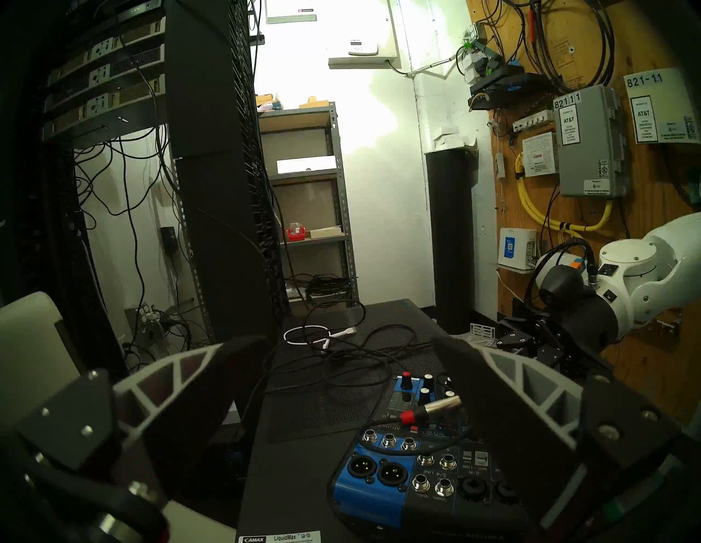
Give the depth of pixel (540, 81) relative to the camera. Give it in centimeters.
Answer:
About 88.9 centimeters from the camera.
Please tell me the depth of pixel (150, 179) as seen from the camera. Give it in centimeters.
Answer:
Depth: 147.1 centimeters.
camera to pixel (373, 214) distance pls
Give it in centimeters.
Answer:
The camera is 186.7 centimeters from pixel (373, 214).
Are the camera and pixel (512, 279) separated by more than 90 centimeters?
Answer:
yes
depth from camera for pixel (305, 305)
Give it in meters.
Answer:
About 1.514 meters from the camera.
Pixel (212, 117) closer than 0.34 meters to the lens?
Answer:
no
